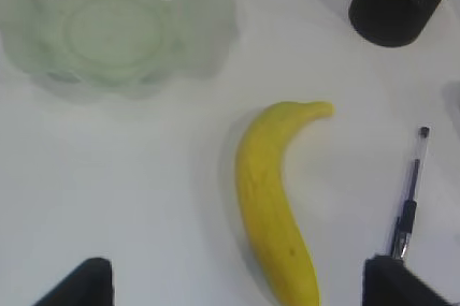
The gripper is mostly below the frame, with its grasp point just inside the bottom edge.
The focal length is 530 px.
Prompt: Along the approach direction, how far is the pen near 404,221 past the fingertips in centimetres?
Response: 29.6

Prompt: Compared with the jaws, is the banana near 275,237 on the left or the right?
Response: right

Prompt: how far in front of the tool tip is the banana near 275,237, along the approach
[centimetres]
Response: 24.6

Prompt: Does the pen near 404,221 appear on the left or right relative to the tool tip?
Response: right

